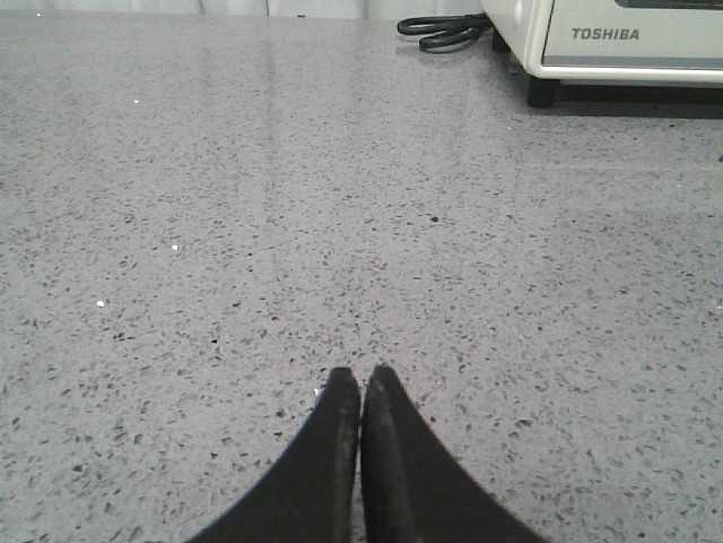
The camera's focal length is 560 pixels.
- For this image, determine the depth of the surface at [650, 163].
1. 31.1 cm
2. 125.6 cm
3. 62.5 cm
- 1
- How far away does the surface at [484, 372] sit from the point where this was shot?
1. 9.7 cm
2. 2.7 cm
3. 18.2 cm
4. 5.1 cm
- 3
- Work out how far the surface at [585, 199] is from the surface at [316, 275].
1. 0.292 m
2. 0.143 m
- 2
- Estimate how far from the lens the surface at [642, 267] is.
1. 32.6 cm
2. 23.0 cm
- 2
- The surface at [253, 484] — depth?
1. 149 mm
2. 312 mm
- 1
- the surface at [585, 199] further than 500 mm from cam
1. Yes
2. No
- 2
